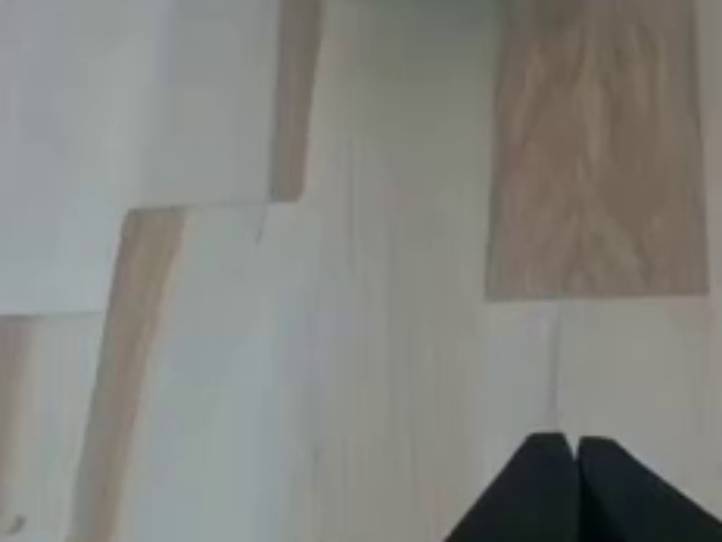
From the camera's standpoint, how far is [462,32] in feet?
0.799

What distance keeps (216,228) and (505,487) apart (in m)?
0.163

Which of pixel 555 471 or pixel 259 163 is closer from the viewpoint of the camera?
pixel 555 471

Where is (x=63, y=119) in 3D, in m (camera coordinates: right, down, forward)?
(-0.074, -0.038, 0.268)

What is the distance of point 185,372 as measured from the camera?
0.229m

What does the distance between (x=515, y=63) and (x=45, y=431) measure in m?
0.135

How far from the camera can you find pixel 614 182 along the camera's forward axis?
21.7cm

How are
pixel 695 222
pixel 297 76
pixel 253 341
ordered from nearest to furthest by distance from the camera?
pixel 695 222
pixel 253 341
pixel 297 76

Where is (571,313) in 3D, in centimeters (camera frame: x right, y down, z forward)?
(4.4, 0.9, 20.8)

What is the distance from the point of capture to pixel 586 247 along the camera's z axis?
21.3cm

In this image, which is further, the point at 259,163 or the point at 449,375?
the point at 259,163

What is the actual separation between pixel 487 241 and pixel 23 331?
0.110 metres

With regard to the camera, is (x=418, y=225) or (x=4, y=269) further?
(x=4, y=269)

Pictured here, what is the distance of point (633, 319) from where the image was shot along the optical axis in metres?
0.203

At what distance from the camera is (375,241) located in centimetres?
22.8

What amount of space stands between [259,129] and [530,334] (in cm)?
8.6

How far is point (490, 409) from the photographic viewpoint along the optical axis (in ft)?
0.672

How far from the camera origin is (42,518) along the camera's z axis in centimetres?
22.5

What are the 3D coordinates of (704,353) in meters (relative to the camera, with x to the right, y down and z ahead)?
(0.069, 0.016, 0.196)

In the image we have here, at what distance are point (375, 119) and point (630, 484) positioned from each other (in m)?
0.164

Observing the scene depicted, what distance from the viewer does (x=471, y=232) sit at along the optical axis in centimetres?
22.2

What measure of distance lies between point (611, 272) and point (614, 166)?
2.5cm

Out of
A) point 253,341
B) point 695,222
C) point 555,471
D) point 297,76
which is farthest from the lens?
point 297,76
